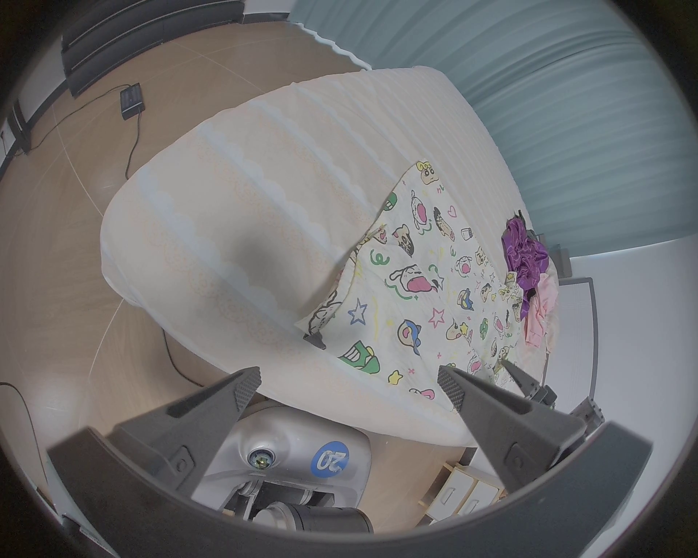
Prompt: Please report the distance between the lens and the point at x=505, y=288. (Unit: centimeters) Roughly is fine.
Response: 39

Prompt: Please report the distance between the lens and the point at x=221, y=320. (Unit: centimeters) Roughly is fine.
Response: 13

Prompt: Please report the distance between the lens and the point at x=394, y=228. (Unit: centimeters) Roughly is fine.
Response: 22

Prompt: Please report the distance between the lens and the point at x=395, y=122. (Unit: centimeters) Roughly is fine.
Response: 28

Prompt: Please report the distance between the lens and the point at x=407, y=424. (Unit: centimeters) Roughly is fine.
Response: 21

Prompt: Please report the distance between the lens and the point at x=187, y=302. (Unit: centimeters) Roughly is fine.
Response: 12

